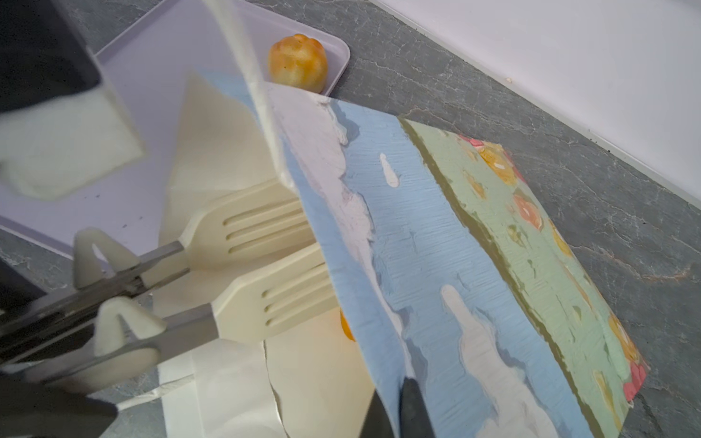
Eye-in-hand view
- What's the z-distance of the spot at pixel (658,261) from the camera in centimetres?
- 34.4 cm.
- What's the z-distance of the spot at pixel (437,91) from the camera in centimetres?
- 44.7 cm.
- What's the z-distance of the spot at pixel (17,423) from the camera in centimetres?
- 11.8 cm.
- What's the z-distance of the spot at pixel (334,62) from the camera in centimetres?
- 45.7 cm.
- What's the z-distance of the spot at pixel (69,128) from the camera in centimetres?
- 8.2 cm.
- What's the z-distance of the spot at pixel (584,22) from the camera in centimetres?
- 37.2 cm.
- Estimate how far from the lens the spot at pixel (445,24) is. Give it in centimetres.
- 49.4 cm.
